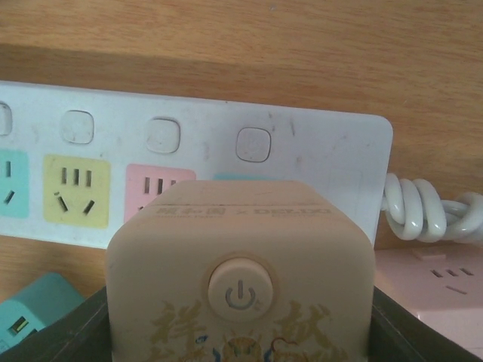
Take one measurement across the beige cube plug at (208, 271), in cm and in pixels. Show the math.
Physical size: about 5.4 cm
Endpoints: (106, 271), (373, 271)
Apparent size = 373 - 106 = 267 px
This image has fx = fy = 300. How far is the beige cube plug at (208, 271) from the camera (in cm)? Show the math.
Distance = focal length * physical size / apparent size = 300 * 5.4 / 267 = 6.1 cm
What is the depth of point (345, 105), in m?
0.157
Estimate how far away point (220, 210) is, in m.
0.069
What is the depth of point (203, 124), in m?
0.135
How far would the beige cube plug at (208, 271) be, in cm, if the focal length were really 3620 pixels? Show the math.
Distance = focal length * physical size / apparent size = 3620 * 5.4 / 267 = 73.2 cm
